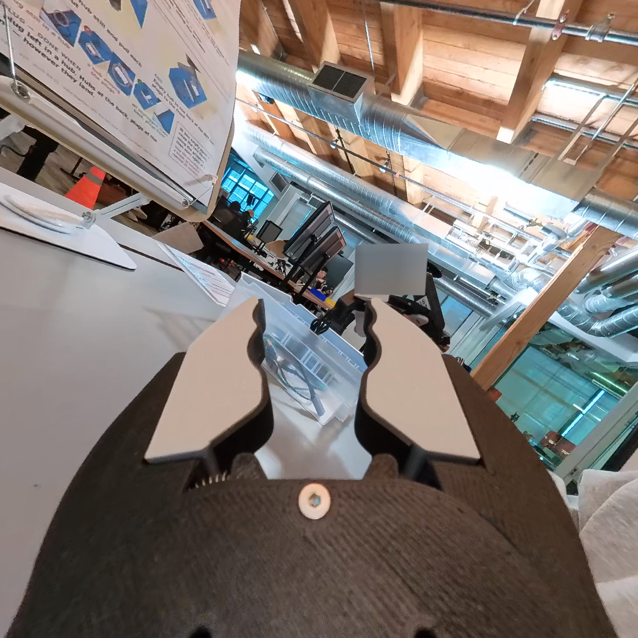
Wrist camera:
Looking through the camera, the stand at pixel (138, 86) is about thirty-four centimetres away.
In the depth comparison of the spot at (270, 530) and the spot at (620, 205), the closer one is the spot at (270, 530).
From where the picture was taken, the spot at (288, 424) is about thirty-five centimetres away.
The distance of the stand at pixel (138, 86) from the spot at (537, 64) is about two hundred eighty-three centimetres.
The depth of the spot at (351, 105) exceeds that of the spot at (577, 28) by one hundred thirty centimetres.
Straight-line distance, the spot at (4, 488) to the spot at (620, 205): three hundred twenty-four centimetres.
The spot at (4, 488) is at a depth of twelve centimetres.
